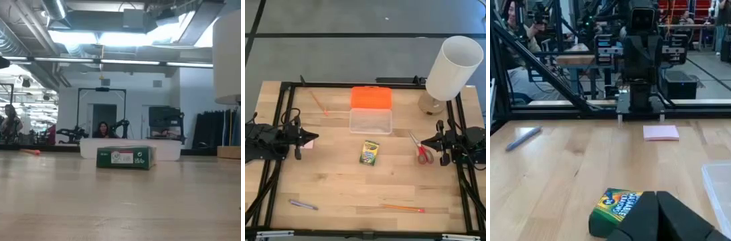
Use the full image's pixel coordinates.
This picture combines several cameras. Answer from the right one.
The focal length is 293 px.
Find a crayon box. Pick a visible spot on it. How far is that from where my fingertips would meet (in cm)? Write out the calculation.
Where the fingertips would meet: at (654, 209), depth: about 10.9 cm
Crayon box: at (614, 210), depth: about 35.6 cm
Forward = object depth - fingertip depth = 35.6 - 10.9 = 24.7 cm
Right of the fingertips: about -2.6 cm
Down from the fingertips: about 4.2 cm
Distance = sqrt(forward^2 + right^2 + down^2) = sqrt(24.7^2 + (-2.6)^2 + 4.2^2) = 25.2 cm
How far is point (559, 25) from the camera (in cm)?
211.2
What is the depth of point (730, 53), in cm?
500.9
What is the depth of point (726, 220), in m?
0.367
